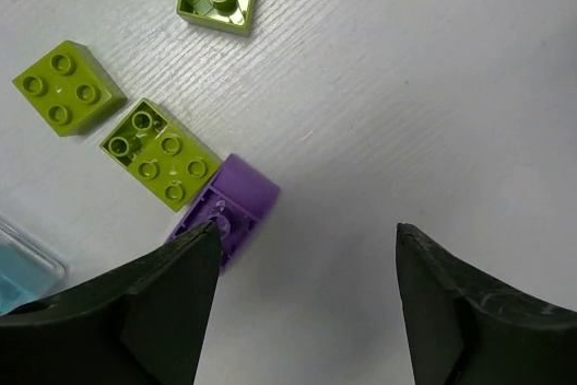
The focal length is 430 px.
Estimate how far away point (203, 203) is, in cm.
21.0
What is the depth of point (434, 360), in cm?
9.8
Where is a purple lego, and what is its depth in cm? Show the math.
Position in the image: (238, 197)
Opposite edges: (198, 194), (249, 234)
Apparent size = √((249 - 198)² + (234 - 194)²) = 65 px
Actual size ≈ 3.1 cm
Depth = focal length · actual size / apparent size = 430 · 3.1 / 65 = 20.5 cm
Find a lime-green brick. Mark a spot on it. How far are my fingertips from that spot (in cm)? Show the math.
Where the fingertips would meet: pixel (306, 232), depth ≈ 14.9 cm
Lime-green brick: pixel (66, 86), depth ≈ 19.3 cm
Ahead = object depth - fingertip depth = 19.3 - 14.9 = 4.4 cm
Right of the fingertips ≈ -11.1 cm
Down from the fingertips ≈ -6.1 cm
Distance = √(ahead² + right² + down²) = √(4.4² + (-11.1)² + (-6.1)²) = 13.4 cm
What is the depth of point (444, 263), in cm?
10.5
